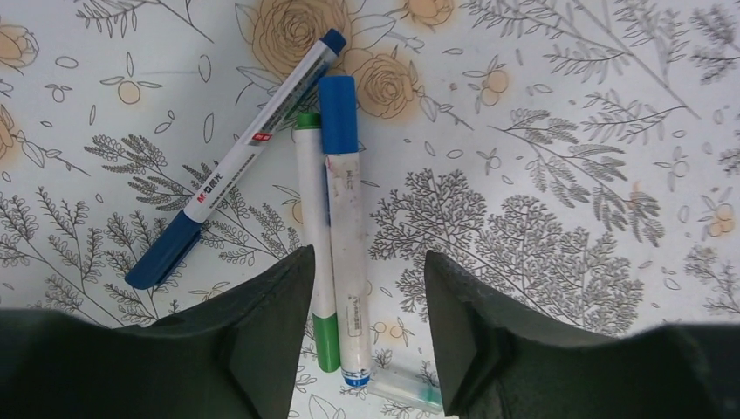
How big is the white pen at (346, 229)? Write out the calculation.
Physical size: about 14.1 cm
Endpoints: (335, 76), (359, 386)
Apparent size = sqrt((359 - 335)^2 + (386 - 76)^2) = 311 px
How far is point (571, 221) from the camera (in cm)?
18.8
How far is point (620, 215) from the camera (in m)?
0.189
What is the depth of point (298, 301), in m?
0.125
